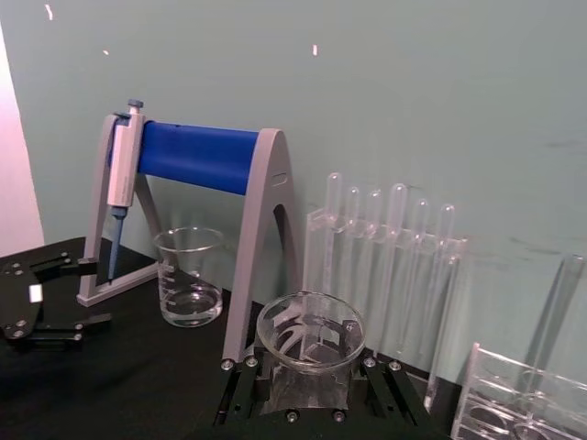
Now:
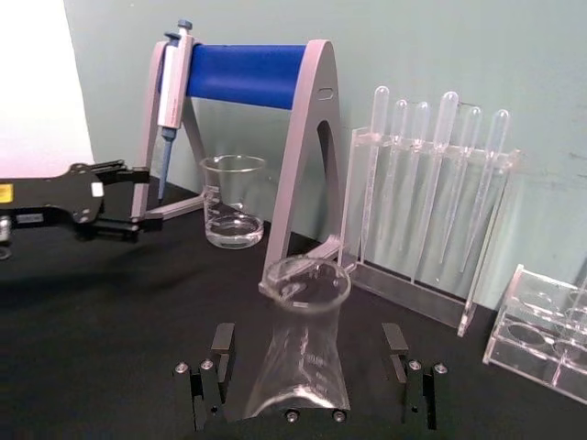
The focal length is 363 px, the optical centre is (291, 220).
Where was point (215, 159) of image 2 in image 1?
[170, 232]
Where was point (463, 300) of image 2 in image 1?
[425, 375]
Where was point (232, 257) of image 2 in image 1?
[189, 338]
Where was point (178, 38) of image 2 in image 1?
[128, 117]
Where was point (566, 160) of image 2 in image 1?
[508, 244]
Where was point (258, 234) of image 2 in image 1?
[216, 308]
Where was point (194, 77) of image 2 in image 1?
[146, 154]
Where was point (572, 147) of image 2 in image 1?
[513, 232]
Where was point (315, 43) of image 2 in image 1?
[267, 132]
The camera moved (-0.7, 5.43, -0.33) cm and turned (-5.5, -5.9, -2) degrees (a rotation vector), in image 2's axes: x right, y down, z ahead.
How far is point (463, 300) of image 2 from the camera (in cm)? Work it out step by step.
In image 1: (425, 375)
Lens distortion: small
Corrected for the turn = (425, 375) rotated by (5.5, 5.9, 2) degrees = (458, 346)
Shift in y = 346 - 300 = 46 px
Pixels from centre = 346 - 220 = 126 px
Depth = (focal length * move down - pixels from centre * move ahead) / shift = (363 * 5.43 - 126 * (-0.33)) / 46 = (1971.09 - (-41.58)) / 46 = 2012.67 / 46 = 43.8 cm
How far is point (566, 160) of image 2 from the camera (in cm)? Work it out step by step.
In image 1: (508, 244)
Lens distortion: small
Corrected for the turn = (508, 244) rotated by (5.5, 5.9, 2) degrees = (561, 218)
Shift in y = 218 - 160 = 58 px
Pixels from centre = 218 - 220 = -2 px
Depth = (focal length * move down - pixels from centre * move ahead) / shift = (363 * 5.43 - (-2) * (-0.33)) / 58 = (1971.09 - 0.66) / 58 = 1970.43 / 58 = 34.0 cm
